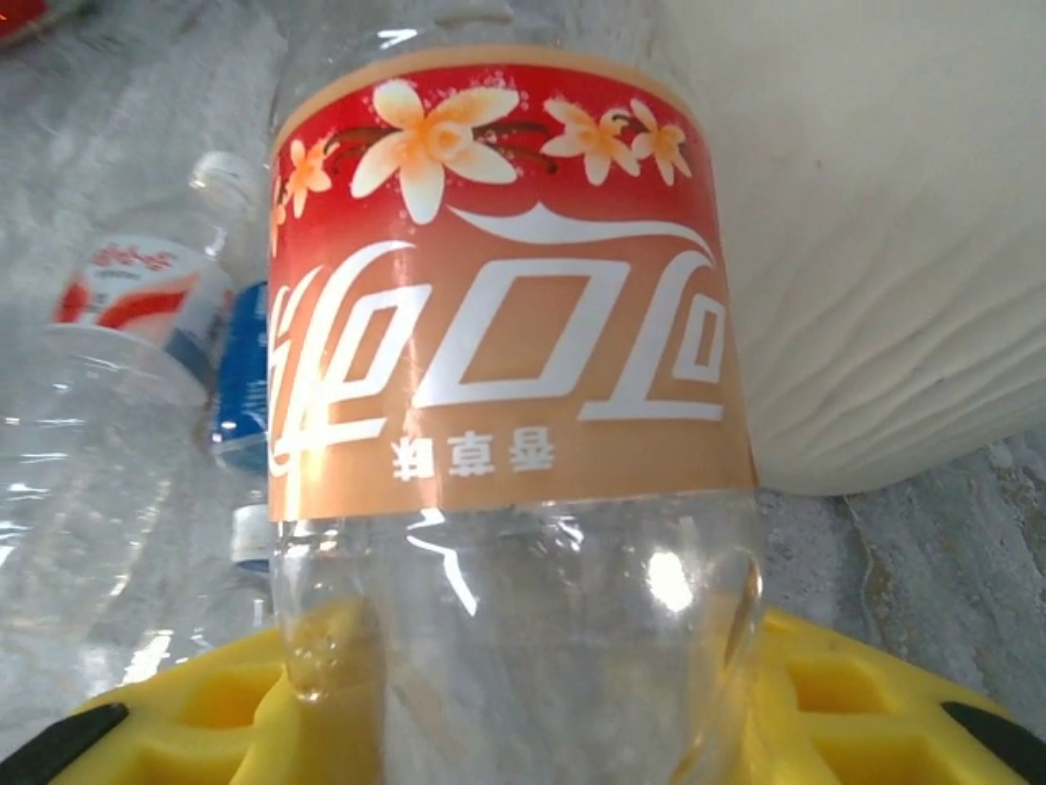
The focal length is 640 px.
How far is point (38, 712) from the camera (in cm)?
24.3
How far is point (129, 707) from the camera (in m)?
0.062
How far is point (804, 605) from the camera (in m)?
0.281
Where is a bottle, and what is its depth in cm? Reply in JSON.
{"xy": [514, 475], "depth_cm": 6.1}
